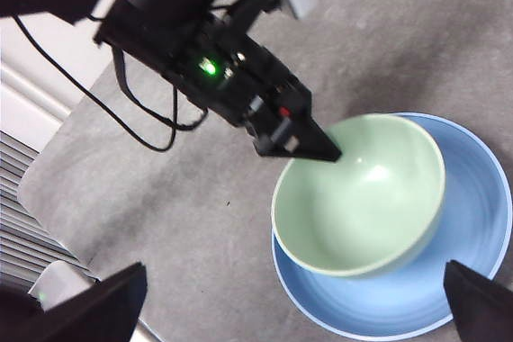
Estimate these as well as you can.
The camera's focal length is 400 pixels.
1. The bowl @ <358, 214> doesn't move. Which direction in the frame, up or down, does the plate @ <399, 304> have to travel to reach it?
up
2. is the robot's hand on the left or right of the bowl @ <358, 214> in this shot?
left
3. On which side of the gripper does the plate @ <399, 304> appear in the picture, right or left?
right
